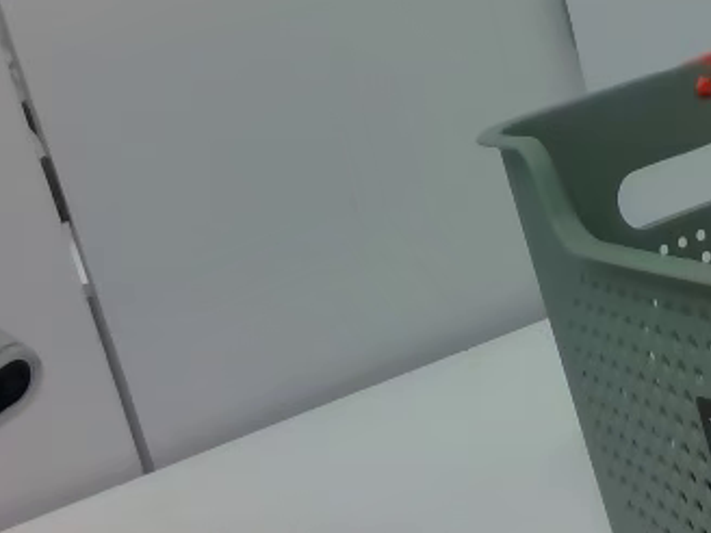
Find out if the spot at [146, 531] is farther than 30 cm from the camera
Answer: yep
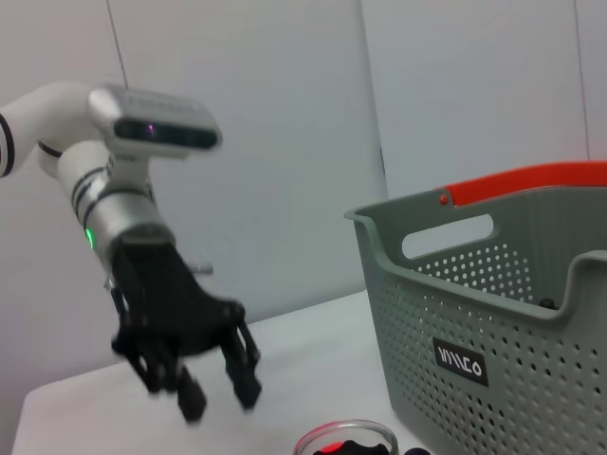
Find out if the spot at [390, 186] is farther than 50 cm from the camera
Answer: yep
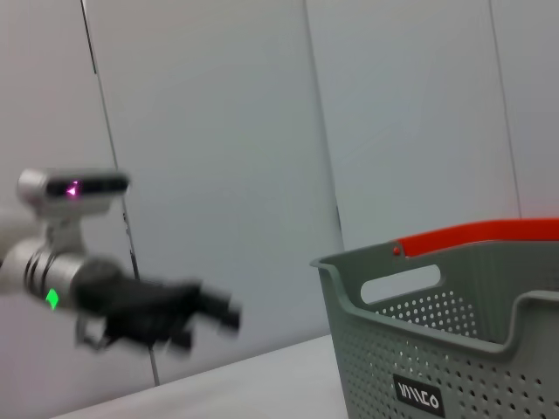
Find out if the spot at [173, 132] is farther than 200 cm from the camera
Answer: nope
